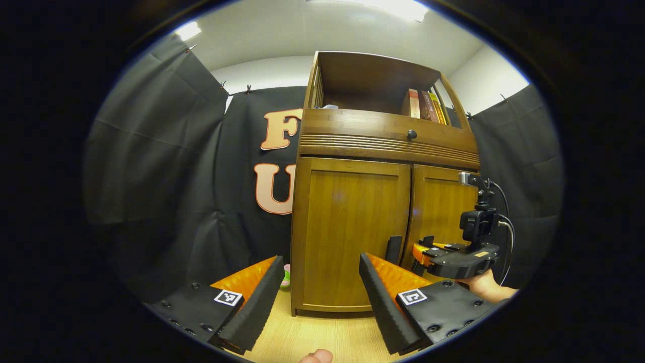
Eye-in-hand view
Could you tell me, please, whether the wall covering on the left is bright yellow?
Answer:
No, it's black.
If I'm looking through this camera, how far away is the spot at (331, 231)? (Unit: inches) No need to be exact. Tell me briefly.
Answer:
About 14 in.
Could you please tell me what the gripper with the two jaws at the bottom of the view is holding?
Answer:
Nothing, it's empty.
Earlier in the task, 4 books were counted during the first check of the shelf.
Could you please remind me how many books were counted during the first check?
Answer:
The first check counted 4 books.
Range to the cabinet near (383, 201)? (Unit: inches) No need to be exact. Tell me briefly.
Answer:
I'd estimate 14 in.
Camera distance of the small dark knob near (411, 133)? (Unit: inches) No need to be exact. Tell me briefly.
Answer:
Roughly 14 in from the viewpoint.
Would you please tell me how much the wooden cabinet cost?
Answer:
I can't tell the cabinet's price from a photo.
